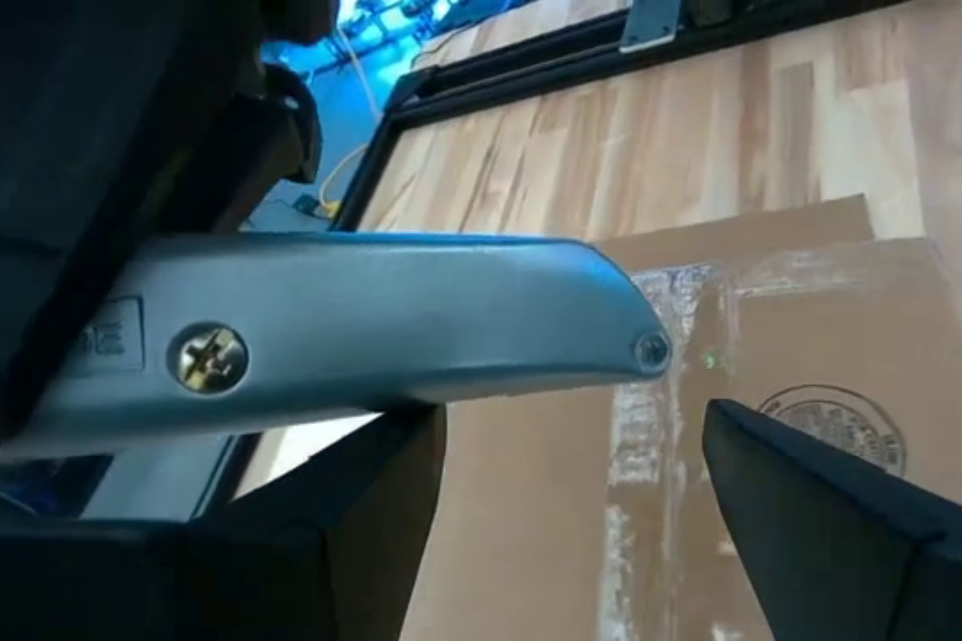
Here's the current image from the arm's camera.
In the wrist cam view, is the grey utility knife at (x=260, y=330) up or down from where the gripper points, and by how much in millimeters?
26 mm up.

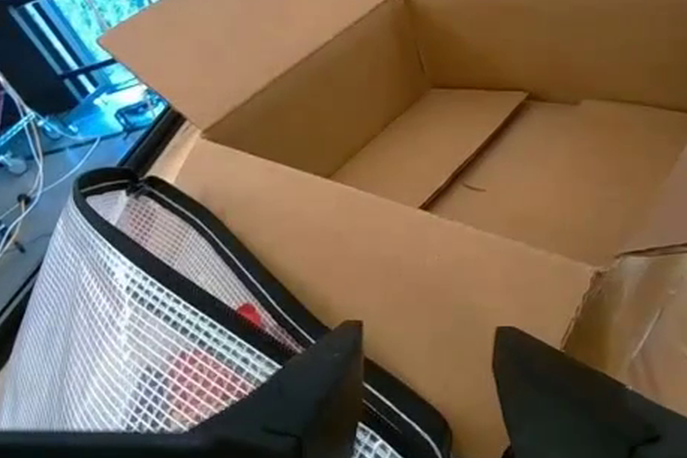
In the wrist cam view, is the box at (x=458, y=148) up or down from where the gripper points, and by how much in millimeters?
13 mm up.

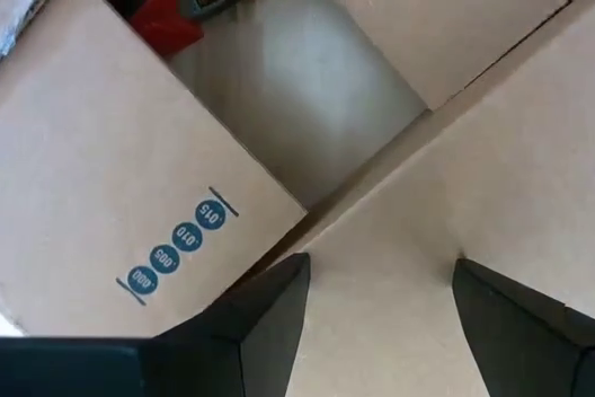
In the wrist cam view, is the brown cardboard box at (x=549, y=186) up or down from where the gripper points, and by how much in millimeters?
26 mm up.

